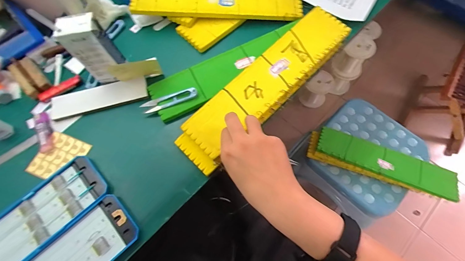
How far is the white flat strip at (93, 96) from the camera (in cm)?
43.3
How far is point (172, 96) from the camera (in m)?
0.42
